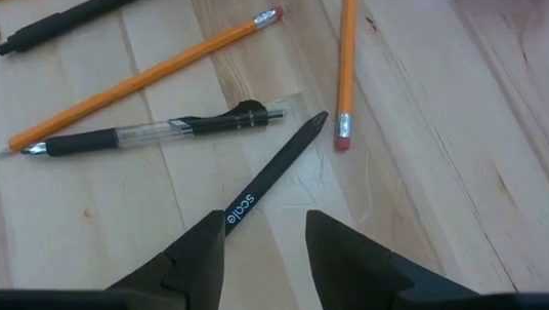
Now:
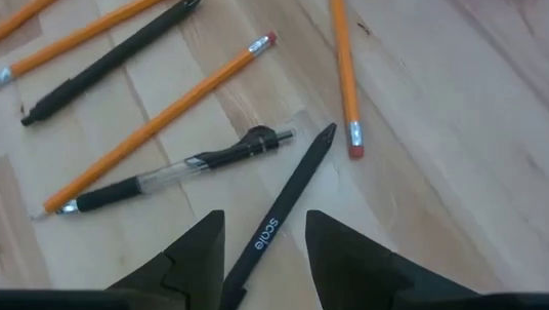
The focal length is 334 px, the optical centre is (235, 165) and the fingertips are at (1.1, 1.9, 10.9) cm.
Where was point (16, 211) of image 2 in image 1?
out of view
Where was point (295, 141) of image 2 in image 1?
[284, 121]
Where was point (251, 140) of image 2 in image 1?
[240, 112]
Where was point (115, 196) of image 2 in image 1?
[89, 146]
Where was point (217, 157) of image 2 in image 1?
[203, 124]
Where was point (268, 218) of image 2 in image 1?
[244, 193]
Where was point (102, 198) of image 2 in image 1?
[75, 145]
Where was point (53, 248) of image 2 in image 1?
[13, 190]
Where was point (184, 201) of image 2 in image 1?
[162, 163]
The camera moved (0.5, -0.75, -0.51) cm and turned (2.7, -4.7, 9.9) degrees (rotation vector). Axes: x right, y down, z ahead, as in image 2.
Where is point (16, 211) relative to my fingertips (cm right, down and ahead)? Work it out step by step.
Same point in image 1: out of view, so can't triangulate
Depth ≈ 20.4 cm
Right of the camera ≈ -13.5 cm
Down from the camera ≈ 2.9 cm
Offset = (right, down, depth) − fingertips = (-13.5, 2.9, 20.4) − (1.1, 1.9, 10.9) = (-14.6, 1.0, 9.5) cm
Between the fingers? no
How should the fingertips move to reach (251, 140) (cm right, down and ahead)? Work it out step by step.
Same point in image 1: (240, 112)
Lens distortion: small
Corrected for the turn = (240, 112) rotated by (-2.7, 4.7, -9.9) degrees = (259, 125)
Disparity in y = 125 − 140 = -15 px
Pixels from centre = 125 − 165 = -40 px
Depth = (focal length × move down − pixels from centre × move ahead) / disparity = (334 × (-0.75) − (-40) × (-0.51)) / (-15) = (-250.5 − 20.4) / (-15) = -270.9 / (-15) = 18.1 cm
Right of the camera = (x − centre x) × depth / focal length = (251 − 235) × 18.1 / 334 = 0.9 cm
Down from the camera = (y − centre y) × depth / focal length = (140 − 165) × 18.1 / 334 = -1.4 cm
Offset = (right, down, depth) − fingertips = (0.9, -1.4, 18.1) − (1.1, 1.9, 10.9) = (-0.2, -3.3, 7.2) cm
Between the fingers? no
